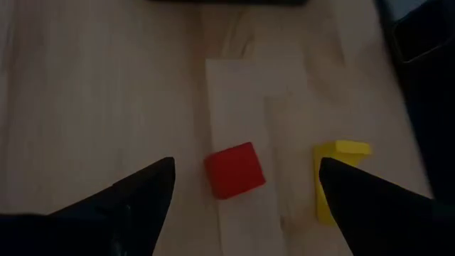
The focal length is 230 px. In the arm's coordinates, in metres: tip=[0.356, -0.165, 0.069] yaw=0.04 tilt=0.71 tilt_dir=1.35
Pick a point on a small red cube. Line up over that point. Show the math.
Small red cube: at (234, 169)
Going straight down, the gripper lands at: (231, 180)
Offset right in the image: about 0.002 m
Offset up in the image: about 0.007 m
Image right, in the arm's axes = (cos(yaw), sin(yaw)) = (cos(0.04), sin(0.04)) = (0.999, 0.040)
Image up, in the arm's axes = (-sin(yaw), cos(yaw)) = (-0.040, 0.999)
Move = offset right * image right + offset up * image up = 0.002 * (0.999, 0.040) + 0.007 * (-0.040, 0.999) = (0.002, 0.007) m
New position = tip + move = (0.356, -0.165) + (0.002, 0.007) = (0.358, -0.158) m
Length of the move = sqrt(0.002^2 + 0.007^2) = 0.007 m
Lined up already (within 0.02 m)? 0.007 < 0.02, so yes
